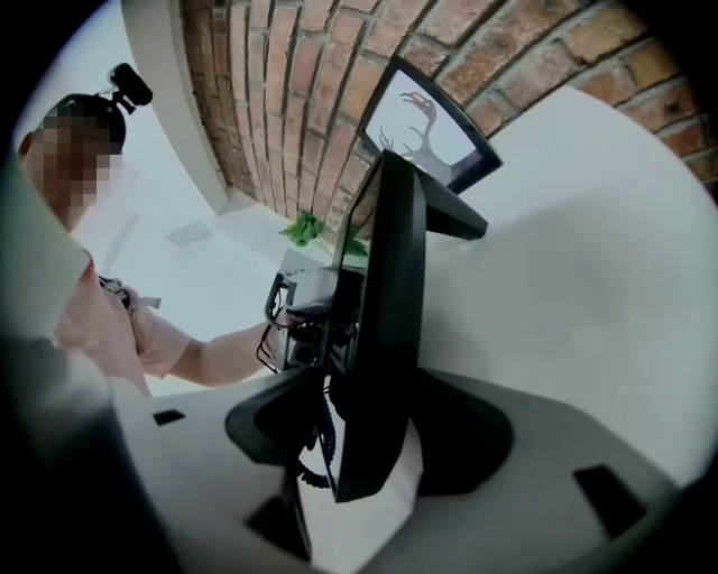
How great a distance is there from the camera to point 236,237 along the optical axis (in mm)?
623

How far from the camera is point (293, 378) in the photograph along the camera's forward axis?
0.231ft

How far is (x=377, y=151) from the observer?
24.4 centimetres

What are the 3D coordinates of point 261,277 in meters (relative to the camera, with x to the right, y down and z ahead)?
(-0.487, -0.037, 0.722)

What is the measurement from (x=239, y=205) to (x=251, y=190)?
117 mm

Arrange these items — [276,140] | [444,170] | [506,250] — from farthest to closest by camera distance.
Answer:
1. [276,140]
2. [444,170]
3. [506,250]

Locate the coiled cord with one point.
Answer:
(320, 431)

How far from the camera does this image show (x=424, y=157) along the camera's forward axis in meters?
0.19

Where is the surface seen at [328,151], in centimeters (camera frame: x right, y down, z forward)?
(-8.4, -30.0, 31.8)

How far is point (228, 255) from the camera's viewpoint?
0.68 m

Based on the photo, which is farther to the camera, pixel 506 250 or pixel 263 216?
pixel 263 216

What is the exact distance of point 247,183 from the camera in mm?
539

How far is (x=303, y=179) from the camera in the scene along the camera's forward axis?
0.43m

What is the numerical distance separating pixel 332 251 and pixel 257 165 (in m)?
0.45

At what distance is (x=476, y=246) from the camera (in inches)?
6.35

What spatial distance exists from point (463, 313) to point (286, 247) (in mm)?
716

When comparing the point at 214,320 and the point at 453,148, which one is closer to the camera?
the point at 453,148

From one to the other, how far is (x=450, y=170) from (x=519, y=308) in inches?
7.12
